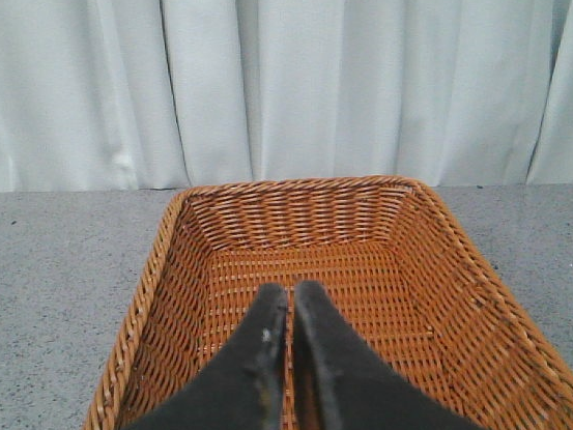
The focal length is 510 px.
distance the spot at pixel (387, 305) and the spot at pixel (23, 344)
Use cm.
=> 28.2
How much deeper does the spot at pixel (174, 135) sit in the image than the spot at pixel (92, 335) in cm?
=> 20.3
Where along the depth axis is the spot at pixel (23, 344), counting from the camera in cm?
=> 39.6
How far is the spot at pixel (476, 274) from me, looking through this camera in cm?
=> 35.3
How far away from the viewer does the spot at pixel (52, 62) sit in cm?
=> 57.0
